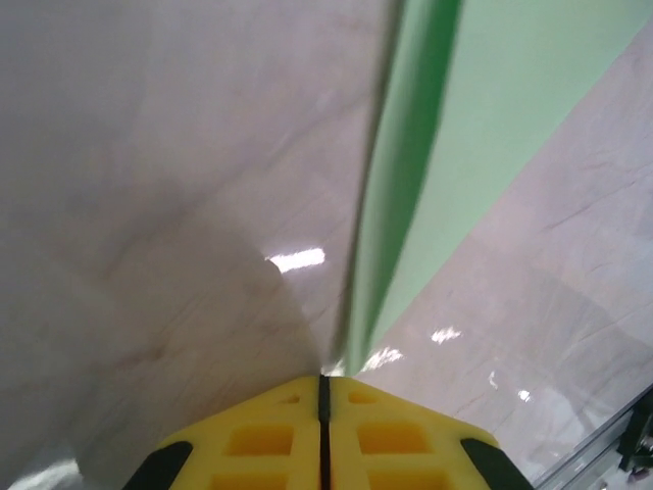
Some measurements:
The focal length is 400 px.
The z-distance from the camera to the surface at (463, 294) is 114 millimeters.
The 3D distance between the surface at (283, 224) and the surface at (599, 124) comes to 113 millimeters.
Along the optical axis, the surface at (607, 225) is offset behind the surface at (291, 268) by 77 millimeters.
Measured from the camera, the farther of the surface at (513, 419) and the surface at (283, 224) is the surface at (513, 419).
